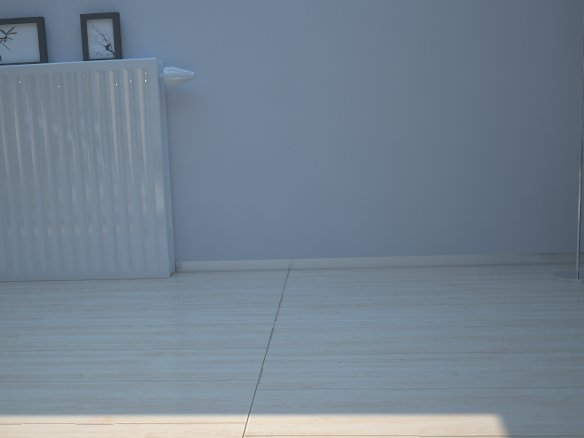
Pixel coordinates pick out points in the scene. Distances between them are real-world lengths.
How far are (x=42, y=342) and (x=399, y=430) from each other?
1.08 meters

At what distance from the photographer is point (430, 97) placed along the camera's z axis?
290 cm

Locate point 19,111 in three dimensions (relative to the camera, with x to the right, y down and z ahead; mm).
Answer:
(-998, -394, 2850)

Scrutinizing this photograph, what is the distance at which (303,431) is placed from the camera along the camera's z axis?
139cm

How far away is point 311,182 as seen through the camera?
2955 millimetres

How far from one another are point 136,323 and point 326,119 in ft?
3.68

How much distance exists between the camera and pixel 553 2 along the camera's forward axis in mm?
2843

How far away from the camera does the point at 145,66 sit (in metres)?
2.81

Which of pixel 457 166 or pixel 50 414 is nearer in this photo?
pixel 50 414

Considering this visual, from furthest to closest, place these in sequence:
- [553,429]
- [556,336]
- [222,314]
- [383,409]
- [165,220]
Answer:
[165,220], [222,314], [556,336], [383,409], [553,429]

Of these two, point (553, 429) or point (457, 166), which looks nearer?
point (553, 429)

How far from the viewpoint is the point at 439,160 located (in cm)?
292

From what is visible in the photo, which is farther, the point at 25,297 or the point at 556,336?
the point at 25,297

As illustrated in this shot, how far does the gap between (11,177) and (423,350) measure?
175cm

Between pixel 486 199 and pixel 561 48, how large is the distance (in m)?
0.58

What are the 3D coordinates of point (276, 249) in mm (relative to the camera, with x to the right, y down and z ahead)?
(-61, 117, 2991)

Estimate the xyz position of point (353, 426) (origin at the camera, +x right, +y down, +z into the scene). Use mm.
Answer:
(111, 375, 1415)

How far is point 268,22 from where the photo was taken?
289 cm

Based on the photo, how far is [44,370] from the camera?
180 cm

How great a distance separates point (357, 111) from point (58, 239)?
121cm

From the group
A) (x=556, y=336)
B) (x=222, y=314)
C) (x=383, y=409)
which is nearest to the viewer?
(x=383, y=409)

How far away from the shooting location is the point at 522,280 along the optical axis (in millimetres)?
2661

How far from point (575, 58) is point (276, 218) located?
1.20 m
